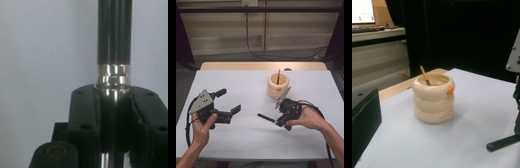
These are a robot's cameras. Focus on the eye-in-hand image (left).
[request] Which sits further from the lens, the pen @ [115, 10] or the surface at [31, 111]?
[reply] The surface at [31, 111]
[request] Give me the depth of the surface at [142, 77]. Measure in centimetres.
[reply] 16.4 centimetres
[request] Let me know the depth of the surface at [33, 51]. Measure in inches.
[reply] 7.0 inches
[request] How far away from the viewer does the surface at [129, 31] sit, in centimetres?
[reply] 8.8 centimetres
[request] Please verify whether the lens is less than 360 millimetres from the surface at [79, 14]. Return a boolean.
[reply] True
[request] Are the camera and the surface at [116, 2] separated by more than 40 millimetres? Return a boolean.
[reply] True
